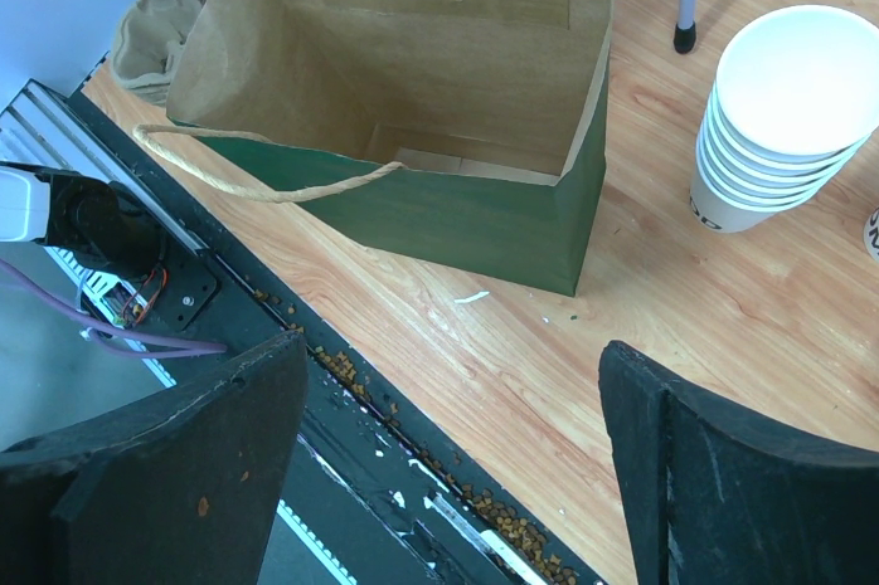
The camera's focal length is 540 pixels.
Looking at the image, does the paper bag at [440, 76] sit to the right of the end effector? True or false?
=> False.
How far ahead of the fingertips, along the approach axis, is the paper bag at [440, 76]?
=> Around 0.27 metres.
